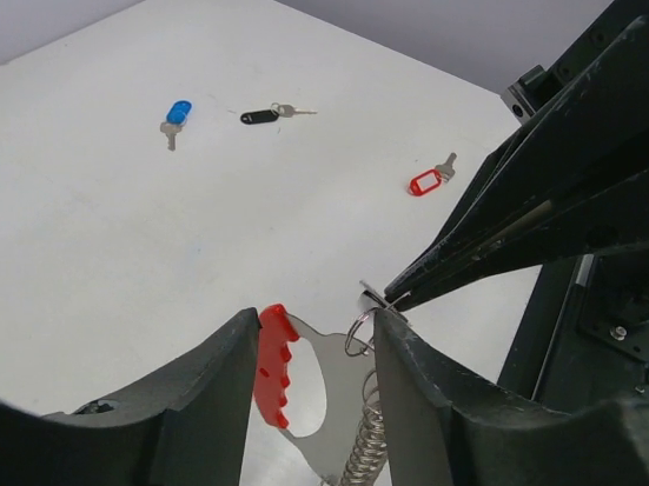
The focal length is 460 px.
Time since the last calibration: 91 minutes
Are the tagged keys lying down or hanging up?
The tagged keys are lying down.
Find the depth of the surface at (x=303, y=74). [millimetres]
665 mm
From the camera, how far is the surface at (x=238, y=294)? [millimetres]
424 mm
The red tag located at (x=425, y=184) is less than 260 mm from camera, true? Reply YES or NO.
NO
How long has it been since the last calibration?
91 minutes
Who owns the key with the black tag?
The photo can't tell me that.
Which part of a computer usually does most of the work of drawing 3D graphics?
The graphics processor (GPU)
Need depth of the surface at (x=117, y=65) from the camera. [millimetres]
627 mm
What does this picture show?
A white surface with three keys on blue, black and red tags, seen past black gripper fingers and a metal piece with a red edge and a coiled spring.
